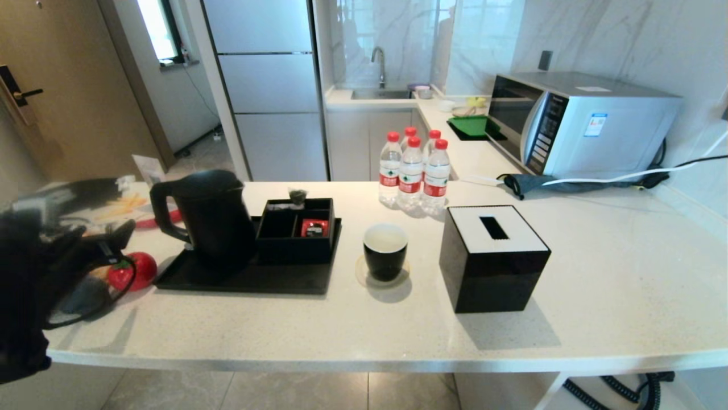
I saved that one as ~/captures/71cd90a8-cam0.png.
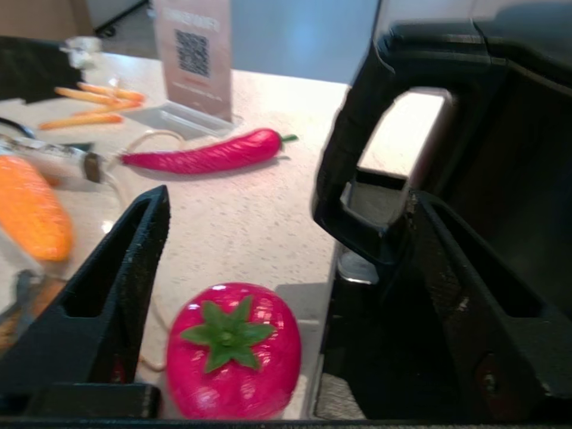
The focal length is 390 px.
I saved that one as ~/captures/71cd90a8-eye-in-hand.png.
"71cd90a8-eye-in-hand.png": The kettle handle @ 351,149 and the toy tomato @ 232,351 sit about 122 mm from each other.
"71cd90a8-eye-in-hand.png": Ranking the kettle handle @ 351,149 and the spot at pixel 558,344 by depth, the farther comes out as the kettle handle @ 351,149.
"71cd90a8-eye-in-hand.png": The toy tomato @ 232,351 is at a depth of 188 mm.
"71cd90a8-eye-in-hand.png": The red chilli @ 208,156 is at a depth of 379 mm.
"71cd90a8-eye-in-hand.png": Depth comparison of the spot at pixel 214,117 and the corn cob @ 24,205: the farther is the spot at pixel 214,117.
